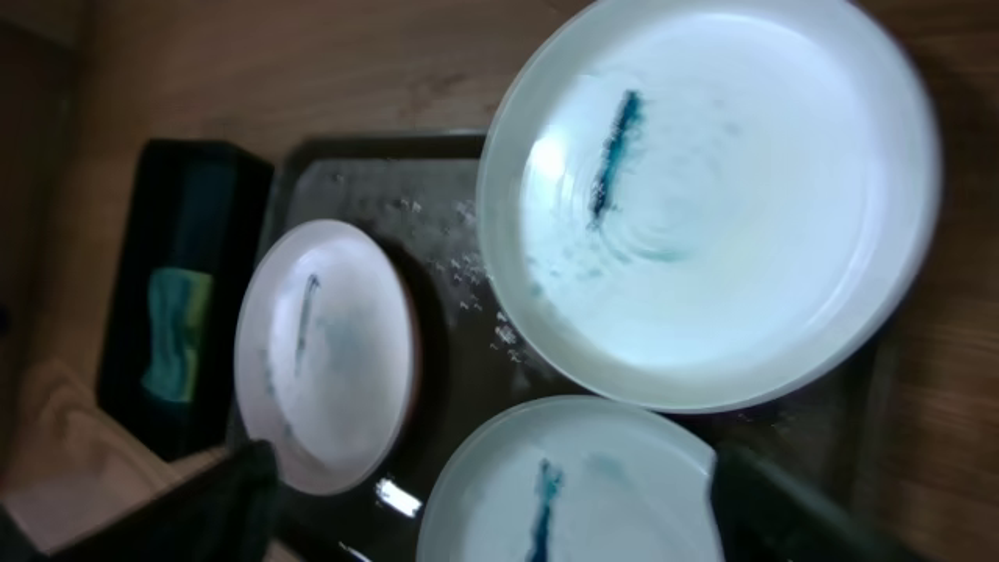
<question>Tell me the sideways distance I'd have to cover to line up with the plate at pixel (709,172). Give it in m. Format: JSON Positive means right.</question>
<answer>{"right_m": 0.093}</answer>
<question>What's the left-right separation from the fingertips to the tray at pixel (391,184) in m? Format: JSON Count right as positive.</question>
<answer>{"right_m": -0.074}</answer>
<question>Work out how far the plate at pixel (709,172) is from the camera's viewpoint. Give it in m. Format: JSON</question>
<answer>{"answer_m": 0.221}</answer>
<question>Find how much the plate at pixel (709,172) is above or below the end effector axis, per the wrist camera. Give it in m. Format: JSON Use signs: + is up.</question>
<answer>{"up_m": 0.022}</answer>
